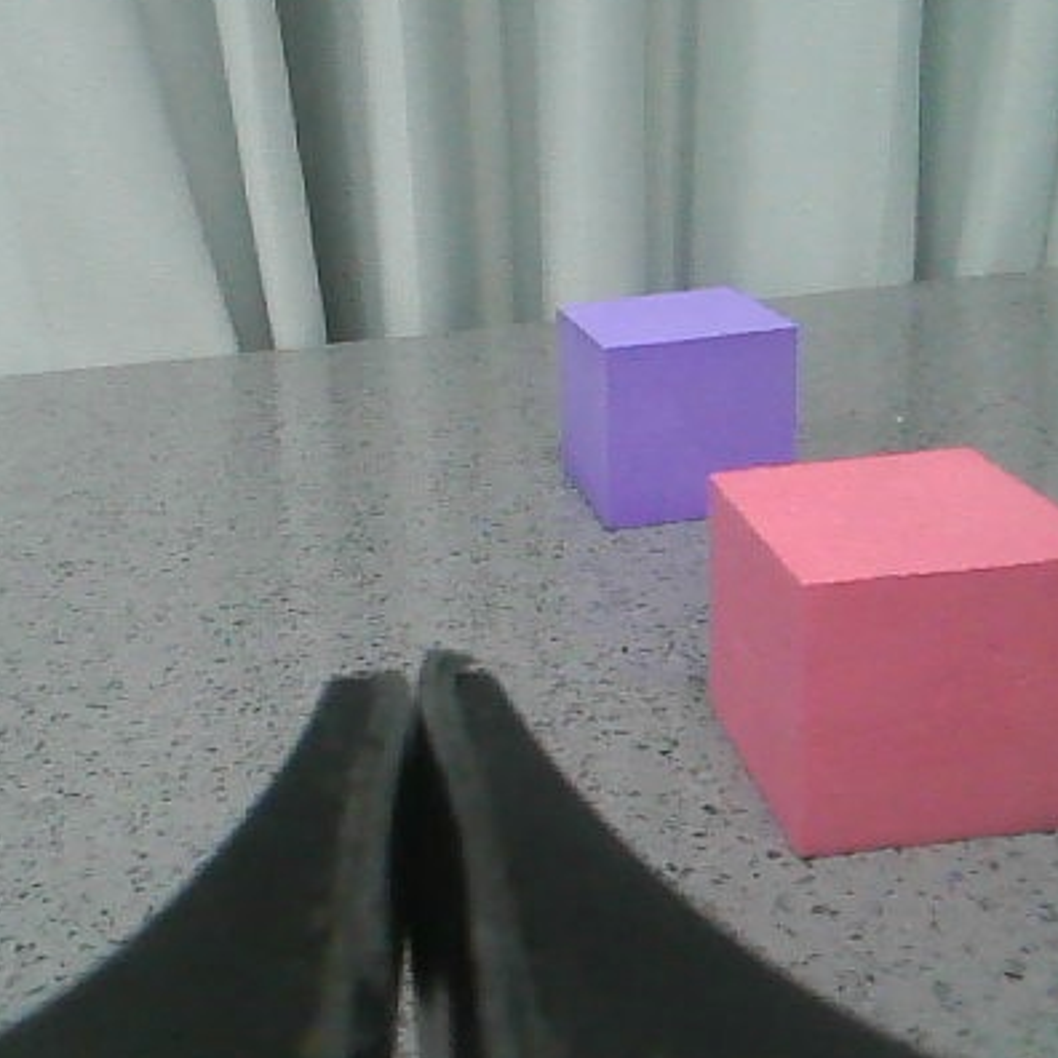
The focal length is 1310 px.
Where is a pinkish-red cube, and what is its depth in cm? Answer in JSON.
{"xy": [915, 610], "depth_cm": 23.9}
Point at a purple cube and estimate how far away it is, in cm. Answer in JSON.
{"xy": [677, 380], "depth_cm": 39.6}
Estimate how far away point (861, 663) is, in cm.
24.2
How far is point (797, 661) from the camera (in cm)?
24.5
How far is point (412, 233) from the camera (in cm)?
64.5
